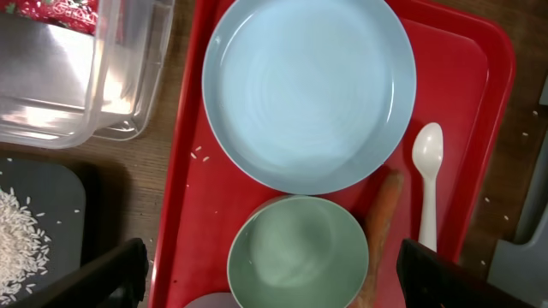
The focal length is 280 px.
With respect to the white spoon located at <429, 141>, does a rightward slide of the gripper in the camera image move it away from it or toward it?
toward it
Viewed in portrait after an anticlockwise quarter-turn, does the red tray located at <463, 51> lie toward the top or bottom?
top
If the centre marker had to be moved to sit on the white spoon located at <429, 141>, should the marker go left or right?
right
